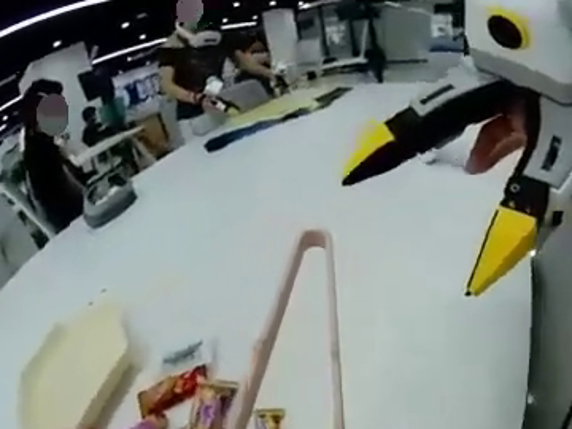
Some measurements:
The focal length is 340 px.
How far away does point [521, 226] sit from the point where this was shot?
12.9 cm.
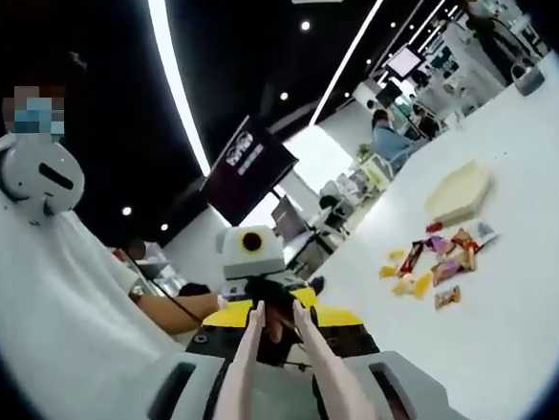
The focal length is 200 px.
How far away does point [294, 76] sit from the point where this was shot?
337.7 cm.
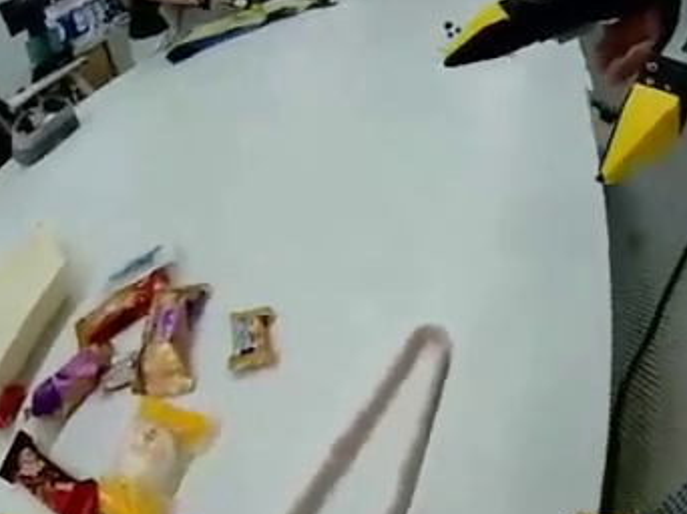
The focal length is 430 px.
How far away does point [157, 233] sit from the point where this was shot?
35.5 cm.
